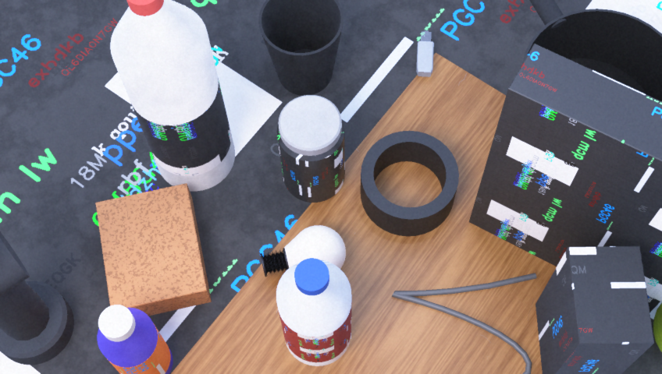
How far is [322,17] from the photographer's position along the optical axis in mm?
1090

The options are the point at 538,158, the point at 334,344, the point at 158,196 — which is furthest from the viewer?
the point at 158,196

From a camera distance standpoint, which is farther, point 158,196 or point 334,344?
point 158,196

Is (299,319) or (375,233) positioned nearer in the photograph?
(299,319)

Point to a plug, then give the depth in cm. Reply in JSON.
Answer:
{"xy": [425, 55], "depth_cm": 112.7}

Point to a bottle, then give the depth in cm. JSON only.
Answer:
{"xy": [315, 311], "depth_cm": 86.4}

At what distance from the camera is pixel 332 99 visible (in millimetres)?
1124

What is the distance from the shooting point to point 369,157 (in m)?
1.036

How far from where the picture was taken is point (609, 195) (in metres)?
0.853

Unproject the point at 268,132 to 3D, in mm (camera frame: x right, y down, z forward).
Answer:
(-70, -61, 1107)

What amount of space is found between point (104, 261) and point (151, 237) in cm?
5.4

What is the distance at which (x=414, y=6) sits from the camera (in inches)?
46.22

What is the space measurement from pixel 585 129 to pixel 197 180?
17.34 inches

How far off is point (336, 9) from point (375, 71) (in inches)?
4.34

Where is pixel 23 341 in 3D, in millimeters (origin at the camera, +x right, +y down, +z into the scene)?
(-306, 154, 976)

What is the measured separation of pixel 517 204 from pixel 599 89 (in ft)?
0.639

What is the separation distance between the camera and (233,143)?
1102 millimetres

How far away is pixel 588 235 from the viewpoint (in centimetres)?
93.6

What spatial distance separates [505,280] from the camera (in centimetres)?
102.1
